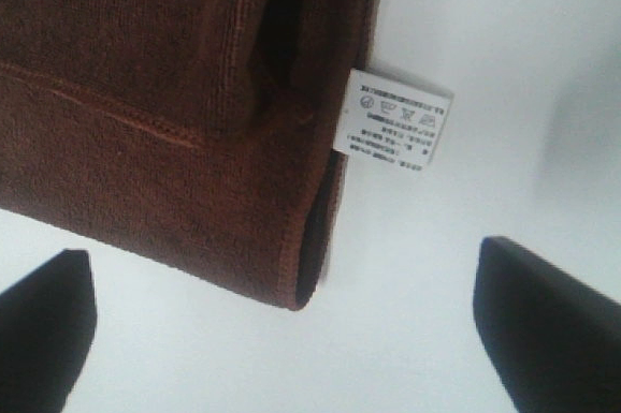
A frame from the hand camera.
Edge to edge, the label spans 2.9 cm.
